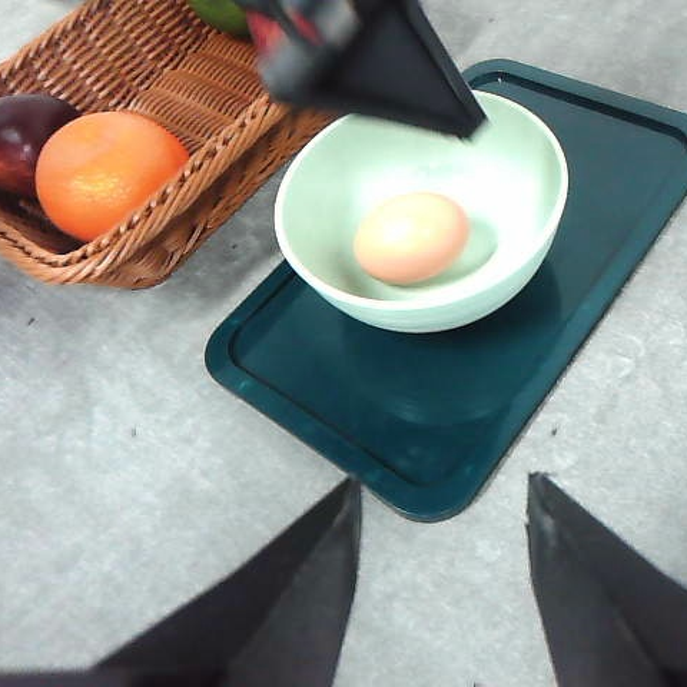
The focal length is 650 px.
Is a small leftward camera yaw a good way to centre the basket near (140, 56)?
yes

Suppose the bowl near (507, 175) gets nudged to the left in the picture; would it end up more centred?
yes

